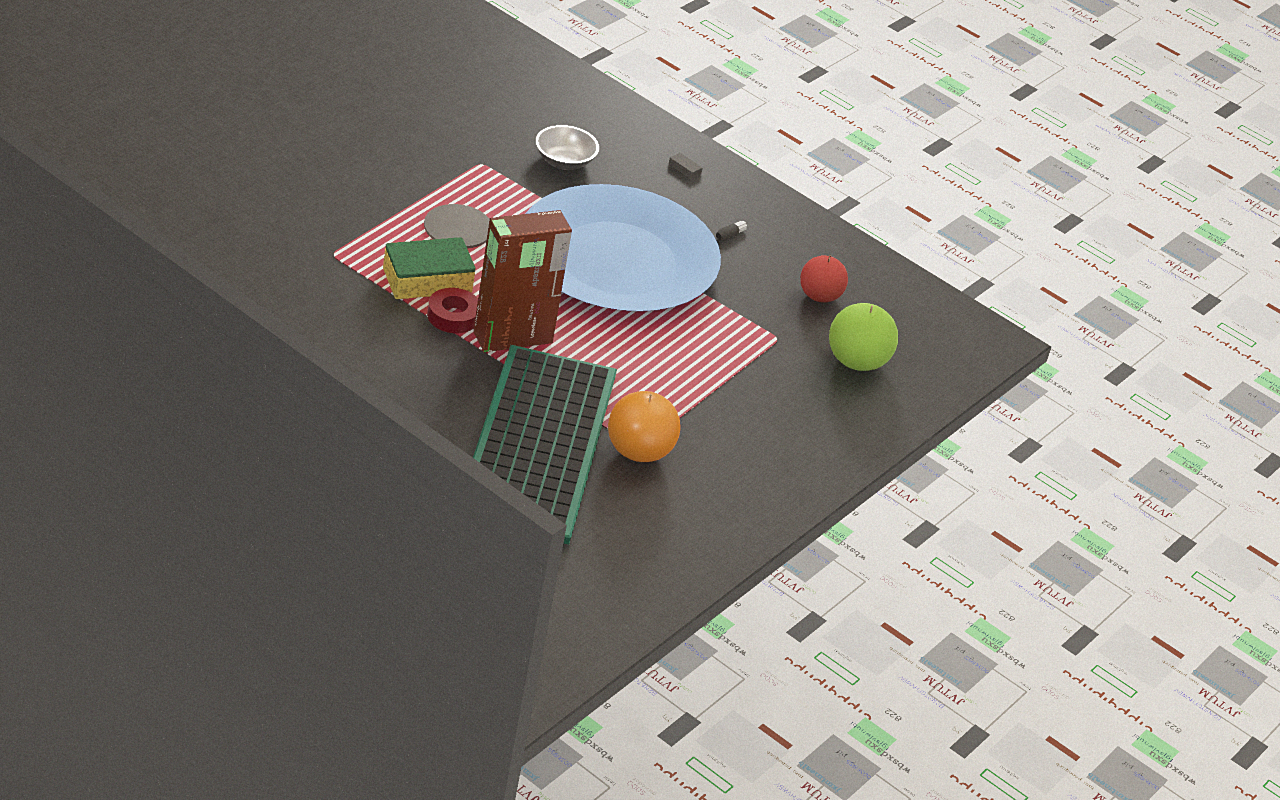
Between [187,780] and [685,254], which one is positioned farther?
[685,254]

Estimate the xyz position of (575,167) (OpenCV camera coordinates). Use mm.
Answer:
(-84, -303, 3272)

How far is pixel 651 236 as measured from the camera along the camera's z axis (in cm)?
320.3

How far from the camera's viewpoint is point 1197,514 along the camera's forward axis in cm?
423.1

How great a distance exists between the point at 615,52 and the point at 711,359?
2.091m

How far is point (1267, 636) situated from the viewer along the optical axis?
158.69 inches

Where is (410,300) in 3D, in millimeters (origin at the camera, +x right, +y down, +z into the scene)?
(-277, -120, 3038)

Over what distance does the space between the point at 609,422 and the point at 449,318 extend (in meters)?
0.264

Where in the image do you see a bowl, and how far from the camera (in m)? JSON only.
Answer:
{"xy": [566, 147], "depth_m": 3.322}

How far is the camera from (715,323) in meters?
3.095

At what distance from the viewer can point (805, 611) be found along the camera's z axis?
391.1cm

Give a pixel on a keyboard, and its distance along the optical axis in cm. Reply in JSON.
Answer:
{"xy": [546, 428], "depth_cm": 287.5}

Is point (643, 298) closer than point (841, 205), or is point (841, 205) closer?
point (643, 298)

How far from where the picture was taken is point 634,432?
9.291 ft

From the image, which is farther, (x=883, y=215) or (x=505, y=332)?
(x=883, y=215)

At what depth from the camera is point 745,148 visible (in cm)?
484.2

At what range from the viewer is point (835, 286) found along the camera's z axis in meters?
3.129

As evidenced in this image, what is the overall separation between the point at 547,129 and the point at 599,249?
0.231 m

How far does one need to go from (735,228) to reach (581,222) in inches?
7.87
